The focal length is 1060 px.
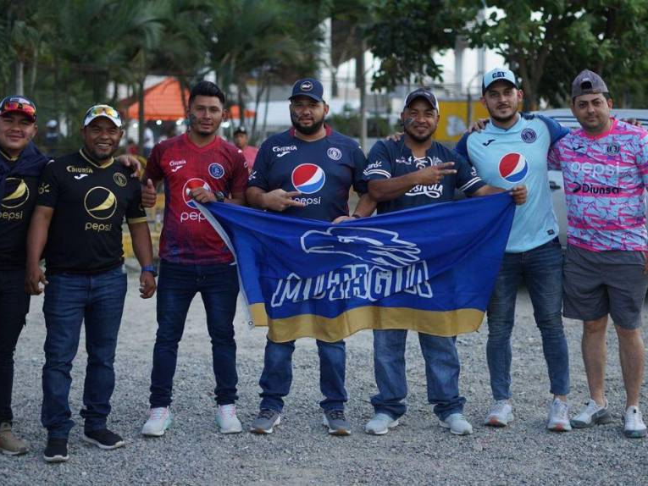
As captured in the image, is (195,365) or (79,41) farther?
(79,41)

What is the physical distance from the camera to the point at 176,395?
23.9ft

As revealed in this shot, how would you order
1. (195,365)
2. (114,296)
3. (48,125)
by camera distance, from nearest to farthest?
1. (114,296)
2. (195,365)
3. (48,125)

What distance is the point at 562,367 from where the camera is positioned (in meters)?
6.39

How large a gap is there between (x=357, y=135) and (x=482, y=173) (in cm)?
2933

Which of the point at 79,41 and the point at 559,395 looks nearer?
the point at 559,395

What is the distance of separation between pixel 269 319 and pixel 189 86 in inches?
832

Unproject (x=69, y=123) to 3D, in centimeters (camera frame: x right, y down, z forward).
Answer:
(-449, -212, 1878)

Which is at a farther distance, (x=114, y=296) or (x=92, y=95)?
(x=92, y=95)

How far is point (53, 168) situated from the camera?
5934mm

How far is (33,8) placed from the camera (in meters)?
18.4

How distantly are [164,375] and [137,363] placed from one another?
2020 mm

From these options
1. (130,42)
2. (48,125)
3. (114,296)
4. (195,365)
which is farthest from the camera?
(130,42)

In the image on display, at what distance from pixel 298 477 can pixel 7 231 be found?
6.86ft

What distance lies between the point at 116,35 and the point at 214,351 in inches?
616

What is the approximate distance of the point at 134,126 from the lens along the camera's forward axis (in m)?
33.3

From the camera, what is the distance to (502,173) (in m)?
6.35

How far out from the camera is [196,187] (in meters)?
6.26

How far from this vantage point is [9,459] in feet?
19.4

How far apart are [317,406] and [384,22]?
36.6 ft

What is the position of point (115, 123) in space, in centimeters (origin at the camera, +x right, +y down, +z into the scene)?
(-118, -68, 601)

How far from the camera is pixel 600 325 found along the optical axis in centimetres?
644

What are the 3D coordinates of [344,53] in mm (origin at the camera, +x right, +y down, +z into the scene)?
(656, -6104, 34056)
